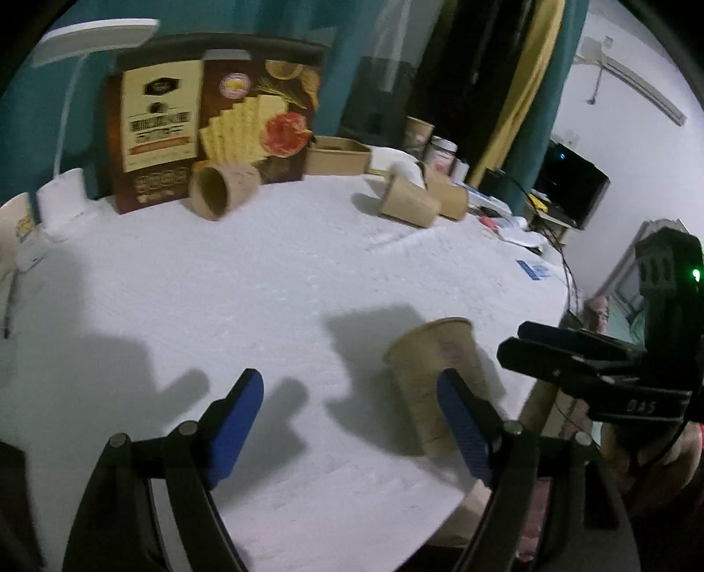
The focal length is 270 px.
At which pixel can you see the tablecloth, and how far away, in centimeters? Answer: (247,281), 25.7 cm
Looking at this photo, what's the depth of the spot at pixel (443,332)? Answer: 17.2 cm
